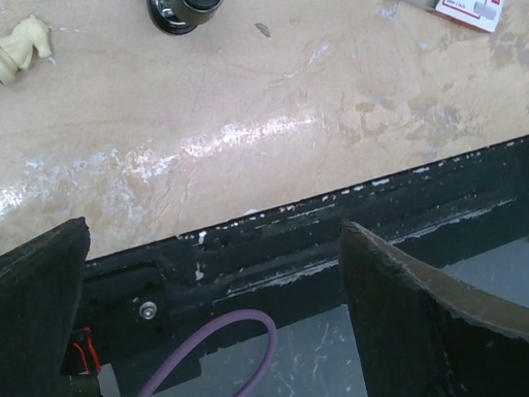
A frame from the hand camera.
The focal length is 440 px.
Input: What's the sideways correction so the jaws line up with the cream chess knight seen at x=15, y=48? Report lengths in millimetres.
Output: 121 mm left.
Input: Would a 100 mm advance of the TCP along its approach vector fall short of the cream chess knight seen at x=15, y=48?
Output: Yes.
